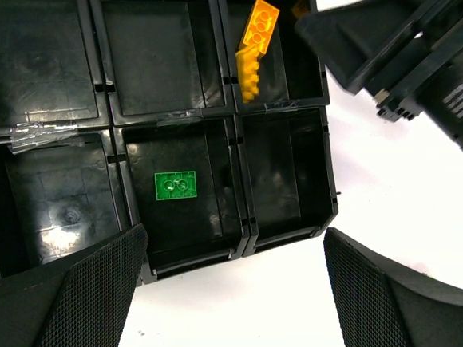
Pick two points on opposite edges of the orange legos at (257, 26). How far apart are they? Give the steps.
Physical span ≈ 3.5 cm
Edge pixels: (247, 23), (272, 31)
Span in the image = sqrt((272 - 247)^2 + (31 - 23)^2) = 26 px
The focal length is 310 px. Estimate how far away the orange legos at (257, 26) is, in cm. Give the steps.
Distance = focal length * physical span / span in the image = 310 * 3.5 / 26 = 41.7 cm
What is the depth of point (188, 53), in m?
0.383
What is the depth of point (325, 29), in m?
0.220
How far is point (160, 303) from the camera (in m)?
0.394
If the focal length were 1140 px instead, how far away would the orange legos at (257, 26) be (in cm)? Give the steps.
Distance = focal length * physical span / span in the image = 1140 * 3.5 / 26 = 153.5 cm
